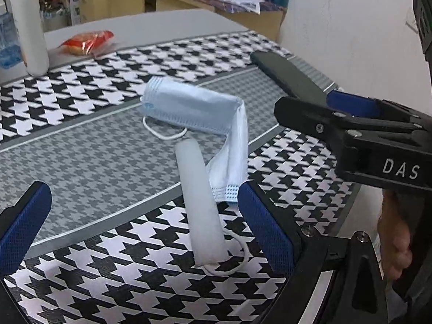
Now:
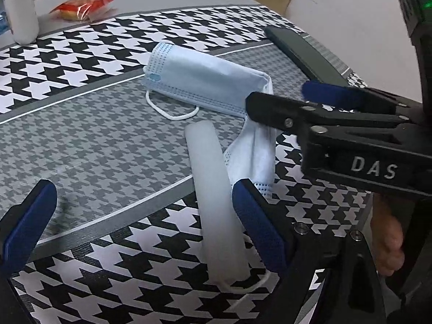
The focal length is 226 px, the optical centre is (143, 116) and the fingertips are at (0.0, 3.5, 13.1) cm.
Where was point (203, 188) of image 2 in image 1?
[189, 192]
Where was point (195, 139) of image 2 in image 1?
[183, 154]
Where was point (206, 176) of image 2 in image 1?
[192, 182]
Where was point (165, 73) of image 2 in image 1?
[157, 102]
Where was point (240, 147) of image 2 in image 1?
[219, 160]
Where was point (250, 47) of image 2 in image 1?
[236, 73]
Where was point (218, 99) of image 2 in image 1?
[203, 121]
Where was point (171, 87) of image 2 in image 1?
[163, 113]
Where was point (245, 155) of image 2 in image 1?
[223, 166]
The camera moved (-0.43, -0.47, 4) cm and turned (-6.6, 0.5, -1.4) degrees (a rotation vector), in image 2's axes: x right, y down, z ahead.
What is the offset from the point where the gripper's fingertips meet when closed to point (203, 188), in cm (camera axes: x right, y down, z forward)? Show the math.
Same point in image 1: (189, 192)
Lens distortion: small
Without the rotation = (189, 192) rotated by (6.6, -0.5, 1.4) degrees = (184, 165)
Disparity in y = 165 - 188 = -23 px
Pixels from centre = 165 - 116 = 49 px
Depth = (focal length * move down - pixels from centre * move ahead) / disparity = (226 * (-0.47) - 49 * 4) / (-23) = (-106.22 - 196) / (-23) = -302.22 / (-23) = 13.1 cm
Right of the camera ≈ 3.7 cm
Down from the camera ≈ 4.4 cm
From the fingertips = (right, down, depth) - fingertips = (3.7, 4.4, 13.1) - (0.0, 3.5, 13.1) = (3.7, 0.9, 0.0) cm
If I closed now, would that point be between the fingertips? maybe
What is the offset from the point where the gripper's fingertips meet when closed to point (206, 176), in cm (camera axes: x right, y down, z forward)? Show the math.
Same point in image 1: (192, 182)
Lens distortion: small
Without the rotation = (192, 182) rotated by (6.6, -0.5, 1.4) degrees = (187, 156)
Disparity in y = 156 - 176 = -20 px
Pixels from centre = 156 - 116 = 40 px
Depth = (focal length * move down - pixels from centre * move ahead) / disparity = (226 * (-0.47) - 40 * 4) / (-20) = (-106.22 - 160) / (-20) = -266.22 / (-20) = 13.3 cm
Right of the camera ≈ 3.9 cm
Down from the camera ≈ 3.7 cm
From the fingertips = (right, down, depth) - fingertips = (3.9, 3.7, 13.3) - (0.0, 3.5, 13.1) = (3.9, 0.2, 0.2) cm
If I closed now, would that point be between the fingertips? maybe
